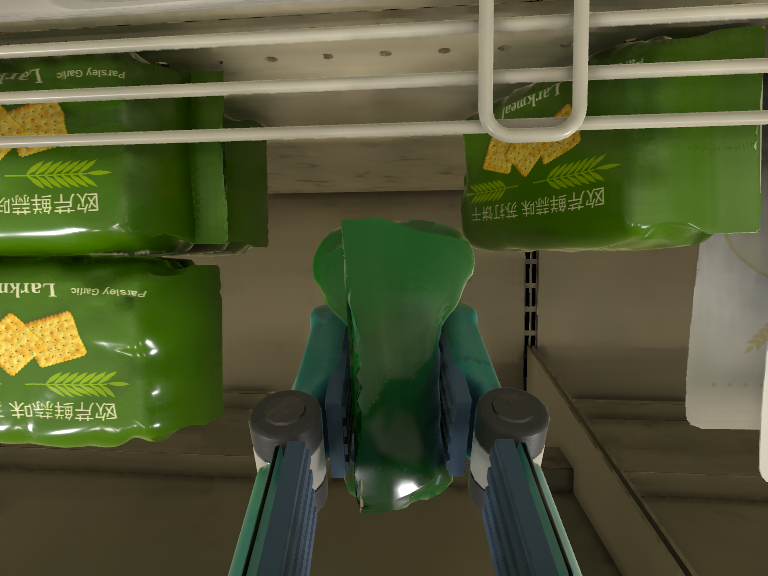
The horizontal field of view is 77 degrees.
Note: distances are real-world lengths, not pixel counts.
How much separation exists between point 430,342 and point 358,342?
2.3 cm

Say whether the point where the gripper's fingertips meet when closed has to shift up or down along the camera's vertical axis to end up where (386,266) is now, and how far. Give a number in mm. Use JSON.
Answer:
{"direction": "up", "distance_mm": 26}

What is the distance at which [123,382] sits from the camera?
15.8 centimetres

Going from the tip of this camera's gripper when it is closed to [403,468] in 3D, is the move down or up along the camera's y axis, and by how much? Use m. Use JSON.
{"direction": "down", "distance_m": 0.018}

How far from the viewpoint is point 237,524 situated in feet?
0.97

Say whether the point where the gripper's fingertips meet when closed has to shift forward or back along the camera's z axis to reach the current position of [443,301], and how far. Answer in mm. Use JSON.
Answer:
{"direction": "back", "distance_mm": 20}

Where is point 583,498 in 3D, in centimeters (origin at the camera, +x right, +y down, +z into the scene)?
(13.0, 13.7, 31.2)

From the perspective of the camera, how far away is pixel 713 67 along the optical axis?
0.12 meters

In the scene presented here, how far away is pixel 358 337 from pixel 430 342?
2.3cm

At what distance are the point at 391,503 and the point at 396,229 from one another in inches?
2.41

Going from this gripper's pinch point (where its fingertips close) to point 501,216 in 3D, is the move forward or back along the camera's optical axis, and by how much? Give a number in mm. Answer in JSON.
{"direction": "forward", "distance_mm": 62}

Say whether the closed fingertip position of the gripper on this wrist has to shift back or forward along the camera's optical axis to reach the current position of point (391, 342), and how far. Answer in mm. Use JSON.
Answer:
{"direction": "back", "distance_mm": 29}

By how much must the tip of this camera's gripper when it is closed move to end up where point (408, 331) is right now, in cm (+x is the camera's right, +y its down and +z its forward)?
(0.3, -1.2, -2.6)

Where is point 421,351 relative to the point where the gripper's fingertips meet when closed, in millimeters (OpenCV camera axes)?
(6, -7, -24)

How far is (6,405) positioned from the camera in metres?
0.16

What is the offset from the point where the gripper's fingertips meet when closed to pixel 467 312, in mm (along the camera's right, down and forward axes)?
(20, -15, 0)

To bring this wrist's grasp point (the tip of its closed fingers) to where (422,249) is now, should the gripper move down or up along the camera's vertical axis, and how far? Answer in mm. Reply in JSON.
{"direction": "up", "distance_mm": 31}

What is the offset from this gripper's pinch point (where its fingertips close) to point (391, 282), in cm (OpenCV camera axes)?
(-0.1, -2.3, -2.7)

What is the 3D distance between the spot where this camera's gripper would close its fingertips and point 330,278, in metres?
0.03

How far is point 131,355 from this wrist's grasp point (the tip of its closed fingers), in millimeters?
90
